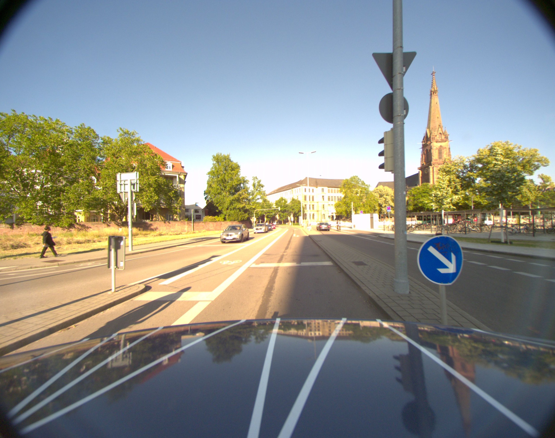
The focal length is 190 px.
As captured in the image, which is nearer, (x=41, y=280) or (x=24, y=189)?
(x=41, y=280)

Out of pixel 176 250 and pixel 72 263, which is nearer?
pixel 72 263

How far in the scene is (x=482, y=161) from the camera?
50306mm

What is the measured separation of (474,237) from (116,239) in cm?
3429

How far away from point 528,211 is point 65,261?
1316 inches

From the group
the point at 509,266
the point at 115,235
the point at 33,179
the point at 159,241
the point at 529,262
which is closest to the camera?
the point at 509,266

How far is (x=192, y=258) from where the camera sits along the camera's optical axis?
10275 millimetres

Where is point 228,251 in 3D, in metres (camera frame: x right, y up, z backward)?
(-3.17, -1.92, -12.24)

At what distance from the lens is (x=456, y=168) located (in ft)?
180

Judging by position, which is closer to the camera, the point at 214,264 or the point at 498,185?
the point at 214,264

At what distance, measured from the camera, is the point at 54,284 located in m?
6.22

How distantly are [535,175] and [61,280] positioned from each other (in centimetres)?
7718

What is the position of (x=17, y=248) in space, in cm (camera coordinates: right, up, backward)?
(-1724, -183, -1287)

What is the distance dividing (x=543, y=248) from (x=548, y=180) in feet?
187

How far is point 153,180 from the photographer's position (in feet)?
113

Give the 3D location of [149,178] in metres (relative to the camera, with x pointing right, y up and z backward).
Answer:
(-22.77, 7.66, -34.52)

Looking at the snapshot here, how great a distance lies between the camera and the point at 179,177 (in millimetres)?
51122

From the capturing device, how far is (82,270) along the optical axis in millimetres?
8193

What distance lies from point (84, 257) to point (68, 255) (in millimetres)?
1185

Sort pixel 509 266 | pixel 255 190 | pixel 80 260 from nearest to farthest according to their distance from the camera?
pixel 509 266
pixel 80 260
pixel 255 190

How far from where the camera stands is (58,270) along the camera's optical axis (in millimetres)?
8500

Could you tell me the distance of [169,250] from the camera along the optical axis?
1446cm

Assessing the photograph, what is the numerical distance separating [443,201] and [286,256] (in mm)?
17257
